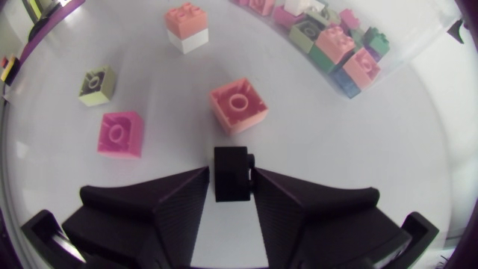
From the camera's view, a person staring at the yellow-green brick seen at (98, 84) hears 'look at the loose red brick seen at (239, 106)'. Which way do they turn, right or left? right
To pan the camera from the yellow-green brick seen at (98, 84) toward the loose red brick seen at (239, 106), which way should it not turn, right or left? left
